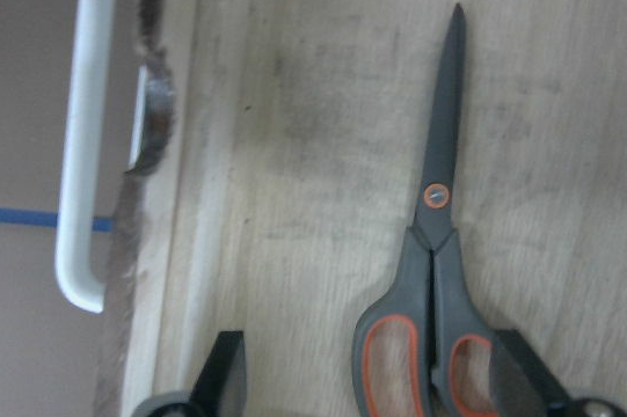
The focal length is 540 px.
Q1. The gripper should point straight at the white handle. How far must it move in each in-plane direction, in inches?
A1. 4.2 inches left; 0.6 inches up.

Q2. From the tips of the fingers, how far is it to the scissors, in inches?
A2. 2.5 inches.

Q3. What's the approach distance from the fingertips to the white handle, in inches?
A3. 2.1 inches.

